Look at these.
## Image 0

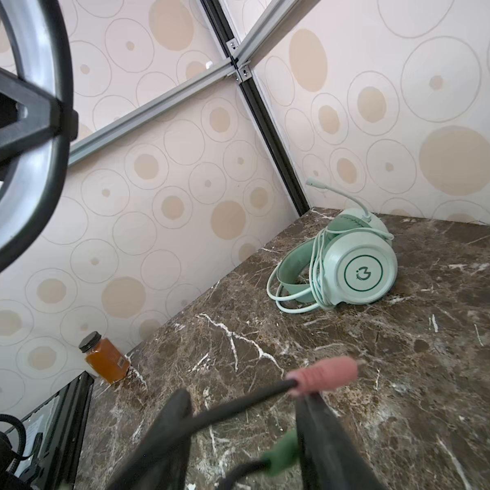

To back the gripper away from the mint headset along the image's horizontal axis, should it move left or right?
Left
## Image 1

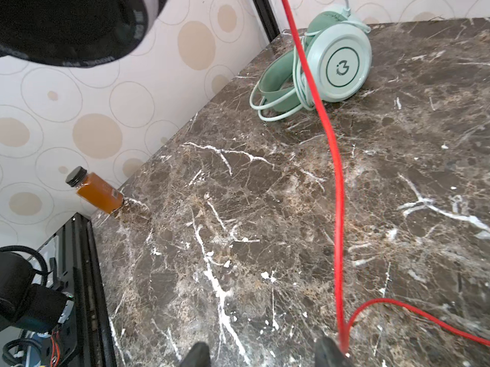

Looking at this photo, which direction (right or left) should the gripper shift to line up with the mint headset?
Right
